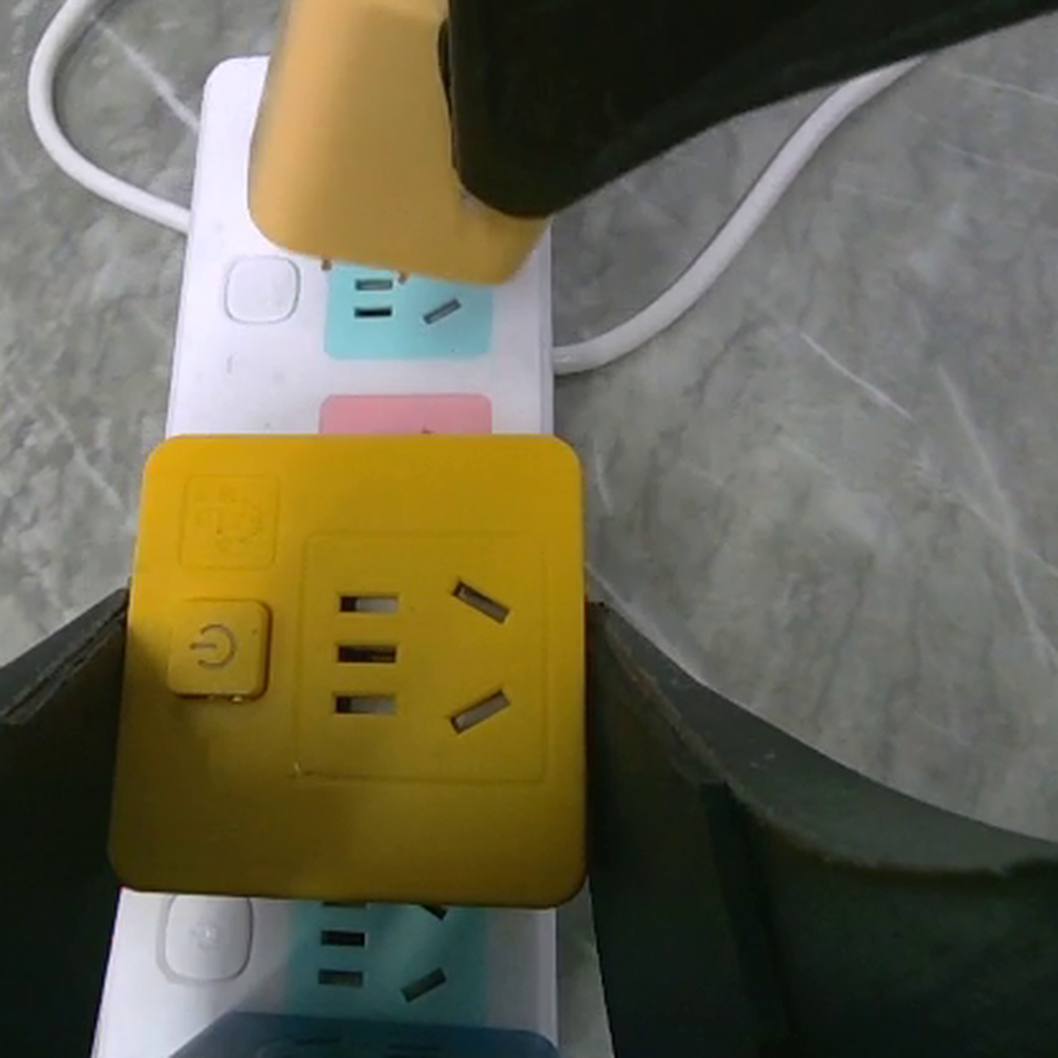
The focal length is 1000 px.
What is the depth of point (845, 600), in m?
0.212
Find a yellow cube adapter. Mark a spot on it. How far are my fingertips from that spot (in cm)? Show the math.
Where the fingertips would meet: at (367, 620), depth ≈ 14.9 cm
Yellow cube adapter: at (355, 697), depth ≈ 12.5 cm
Forward = object depth − fingertip depth = 12.5 − 14.9 = -2.4 cm
Right of the fingertips ≈ -0.1 cm
Down from the fingertips ≈ 0.7 cm
Distance = √(forward² + right² + down²) = √((-2.4)² + (-0.1)² + 0.7²) = 2.5 cm
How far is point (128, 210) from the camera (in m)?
0.264
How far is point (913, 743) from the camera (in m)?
0.202
